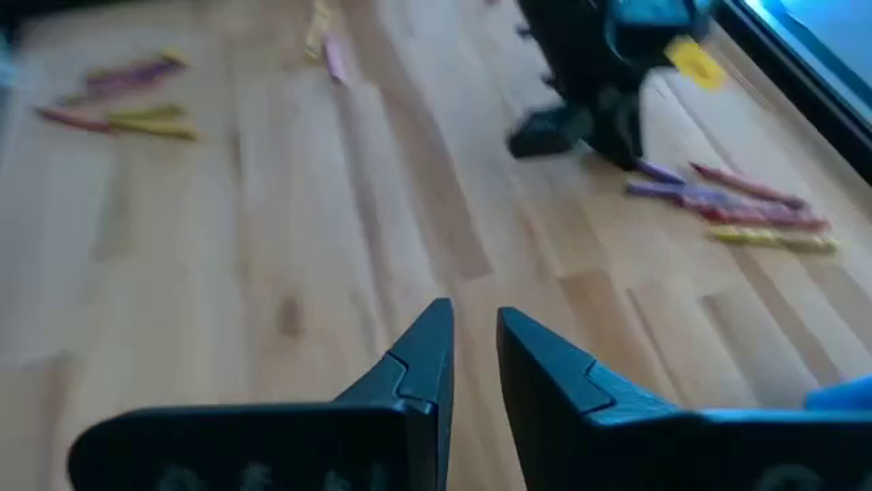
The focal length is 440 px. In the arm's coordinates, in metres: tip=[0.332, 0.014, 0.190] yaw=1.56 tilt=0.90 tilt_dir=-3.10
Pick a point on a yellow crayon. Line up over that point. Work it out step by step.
Yellow crayon: at (745, 236)
Where the gripper would land: (481, 434)
Error right in the image ~ 0.209 m
Error up in the image ~ 0.140 m
Image right, in the arm's axes = (cos(yaw), sin(yaw)) = (cos(1.56), sin(1.56)) = (0.011, 1.000)
Image up, in the arm's axes = (-sin(yaw), cos(yaw)) = (-1.000, 0.011)
Move = error right * image right + error up * image up = 0.209 * (0.011, 1.000) + 0.140 * (-1.000, 0.011) = (-0.138, 0.211) m
New position = tip + move = (0.332, 0.014) + (-0.138, 0.211) = (0.194, 0.225) m
Length of the move = sqrt((-0.138)**2 + 0.211**2) = 0.252 m
Lined up before the move (within 0.02 m)? 0.252 >= 0.02, so no
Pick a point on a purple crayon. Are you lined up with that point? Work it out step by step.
Purple crayon: at (656, 171)
Where the gripper would land: (481, 434)
Error right in the image ~ 0.153 m
Error up in the image ~ 0.202 m
Image right, in the arm's axes = (cos(yaw), sin(yaw)) = (cos(1.56), sin(1.56)) = (0.011, 1.000)
Image up, in the arm's axes = (-sin(yaw), cos(yaw)) = (-1.000, 0.011)
Move = error right * image right + error up * image up = 0.153 * (0.011, 1.000) + 0.202 * (-1.000, 0.011) = (-0.200, 0.155) m
New position = tip + move = (0.332, 0.014) + (-0.200, 0.155) = (0.132, 0.169) m
Length of the move = sqrt((-0.200)**2 + 0.155**2) = 0.253 m
Lined up (within 0.02 m)? 0.253 >= 0.02, so no
